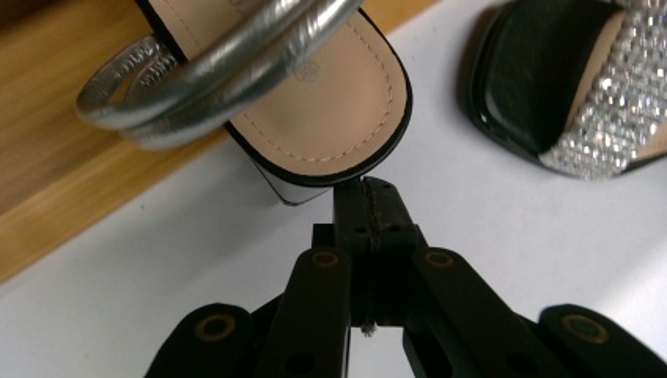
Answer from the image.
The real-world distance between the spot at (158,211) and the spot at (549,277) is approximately 194 mm.
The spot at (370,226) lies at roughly 85 mm from the camera.
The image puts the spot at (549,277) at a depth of 176 mm.
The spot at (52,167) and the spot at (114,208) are 29 mm apart.
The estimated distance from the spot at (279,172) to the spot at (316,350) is 50 mm.
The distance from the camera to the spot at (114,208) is 139 mm.
